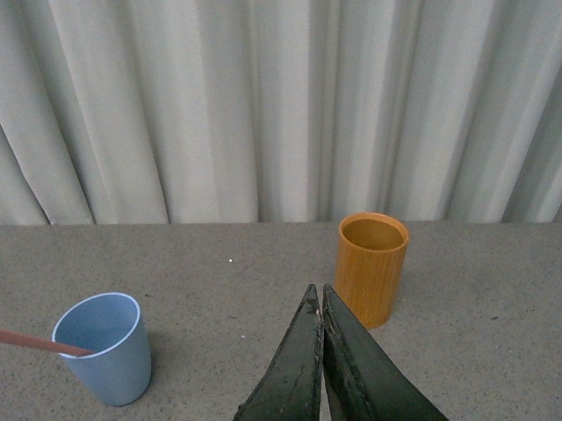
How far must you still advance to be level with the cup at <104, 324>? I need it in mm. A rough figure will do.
188
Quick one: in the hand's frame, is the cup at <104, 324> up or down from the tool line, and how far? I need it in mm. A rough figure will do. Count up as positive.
-220
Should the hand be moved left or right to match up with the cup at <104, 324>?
left
